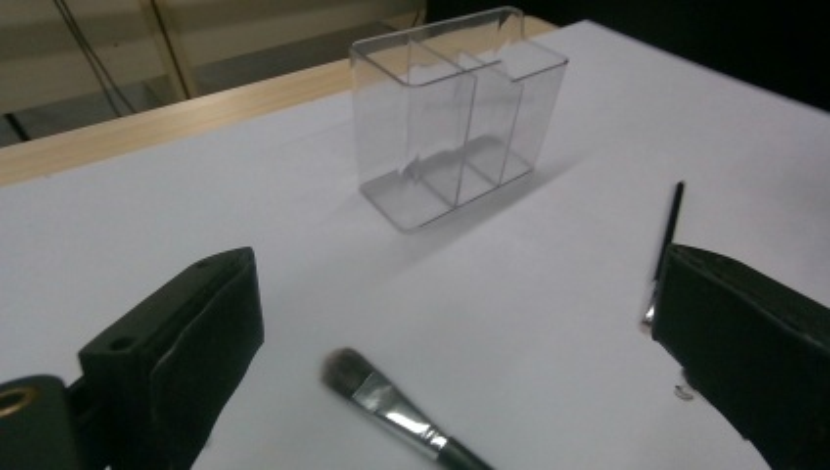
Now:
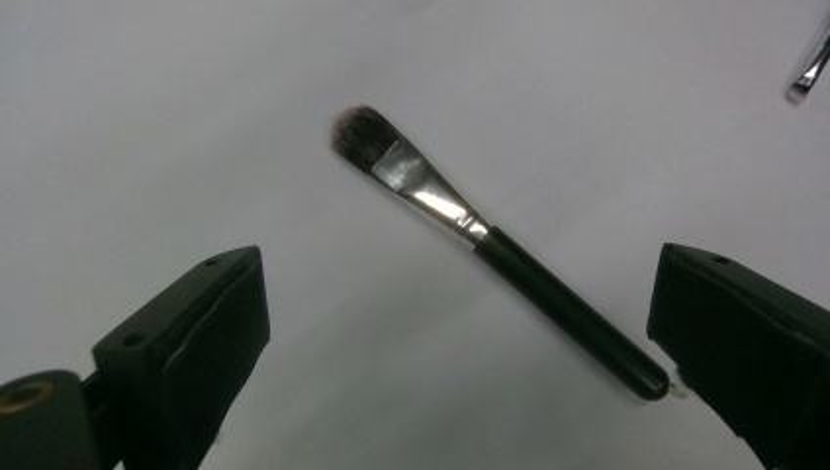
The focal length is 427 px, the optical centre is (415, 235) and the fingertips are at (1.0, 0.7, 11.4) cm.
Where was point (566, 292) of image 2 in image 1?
out of view
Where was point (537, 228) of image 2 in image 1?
[486, 436]
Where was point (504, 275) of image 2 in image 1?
out of view
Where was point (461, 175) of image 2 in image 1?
[423, 399]
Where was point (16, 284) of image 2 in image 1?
out of view
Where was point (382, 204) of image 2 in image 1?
[360, 425]
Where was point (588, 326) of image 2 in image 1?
out of view
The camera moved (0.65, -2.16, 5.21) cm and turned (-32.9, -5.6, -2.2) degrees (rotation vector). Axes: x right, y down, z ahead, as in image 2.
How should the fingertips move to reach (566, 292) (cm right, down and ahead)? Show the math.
Match in image 1: out of view, so can't triangulate
Depth ≈ 13.7 cm
Right of the camera = (x − centre x) × depth ÷ focal length = (566 − 415) × 13.7 ÷ 427 = 4.8 cm
Down from the camera = (y − centre y) × depth ÷ focal length = (292 − 235) × 13.7 ÷ 427 = 1.8 cm
Offset = (right, down, depth) − fingertips = (4.8, 1.8, 13.7) − (1.0, 0.7, 11.4) = (3.8, 1.1, 2.3) cm
Between the fingers? no
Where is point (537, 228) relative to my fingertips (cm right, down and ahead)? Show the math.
Match in image 1: (486, 436)
Lens distortion: small
Corrected for the turn = (486, 436) rotated by (32.9, 5.6, 2.2) degrees = (520, 182)
Disparity in y = 182 − 228 = -46 px
Pixels from centre = 182 − 235 = -53 px
Depth = (focal length × move down − pixels from centre × move ahead) ÷ disparity = (427 × (-2.16) − (-53) × 5.21) ÷ (-46) = (-922.32 − (-276.13)) ÷ (-46) = -646.19 ÷ (-46) = 14.0 cm
Right of the camera = (x − centre x) × depth ÷ focal length = (537 − 415) × 14.0 ÷ 427 = 4.0 cm
Down from the camera = (y − centre y) × depth ÷ focal length = (228 − 235) × 14.0 ÷ 427 = -0.2 cm
Offset = (right, down, depth) − fingertips = (4.0, -0.2, 14.0) − (1.0, 0.7, 11.4) = (3.0, -0.9, 2.6) cm
Between the fingers? no
